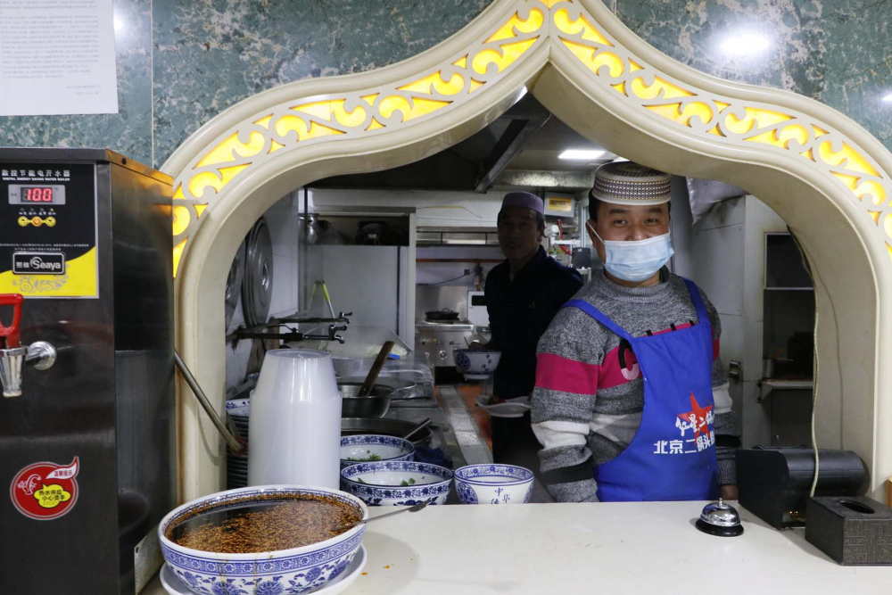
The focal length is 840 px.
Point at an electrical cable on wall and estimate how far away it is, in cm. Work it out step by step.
Pixel: (816, 357)
Edge pixels: (789, 228), (813, 496)
Size in the image = √((813 - 789)² + (496 - 228)²) = 269 px
Actual size ≈ 57.7 cm
Depth = focal length × actual size / size in the image = 840 × 57.7 / 269 = 180.2 cm
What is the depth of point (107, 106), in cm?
154.1
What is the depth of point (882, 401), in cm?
163.6
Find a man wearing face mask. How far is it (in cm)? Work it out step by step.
Pixel: (634, 365)
Edge pixels: (626, 161), (640, 499)
Size in the image = √((640 - 626)² + (499 - 161)²) = 338 px
Actual size ≈ 81.6 cm
Depth = focal length × actual size / size in the image = 840 × 81.6 / 338 = 202.8 cm
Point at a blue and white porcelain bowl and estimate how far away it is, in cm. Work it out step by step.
Pixel: (397, 483)
Edge pixels: (341, 481), (451, 484)
Size in the image = √((451 - 341)² + (484 - 481)²) = 110 px
Actual size ≈ 23.2 cm
Depth = focal length × actual size / size in the image = 840 × 23.2 / 110 = 177.2 cm
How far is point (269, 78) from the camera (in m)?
1.554
